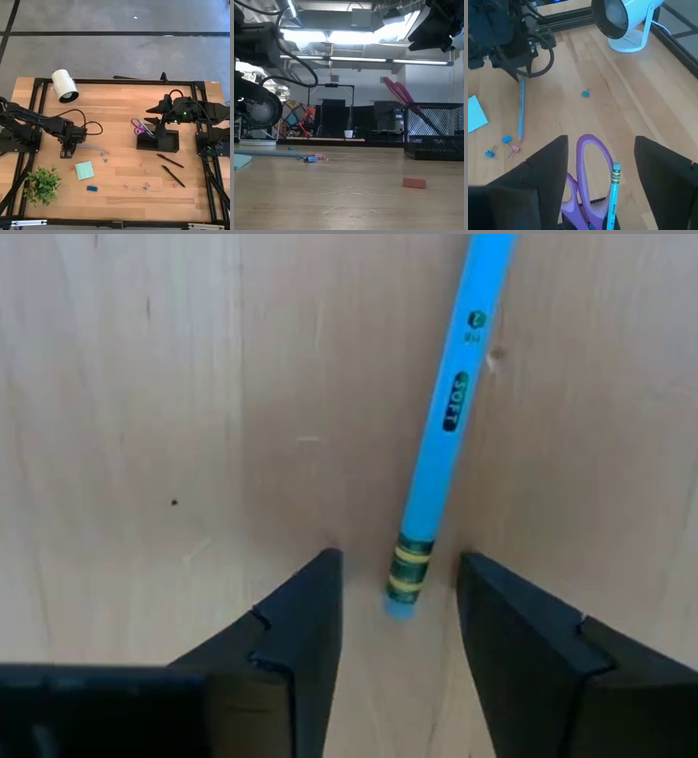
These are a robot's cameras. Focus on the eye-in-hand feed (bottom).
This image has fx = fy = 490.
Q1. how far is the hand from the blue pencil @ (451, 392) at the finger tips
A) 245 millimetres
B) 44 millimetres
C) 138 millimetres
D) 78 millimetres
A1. B)

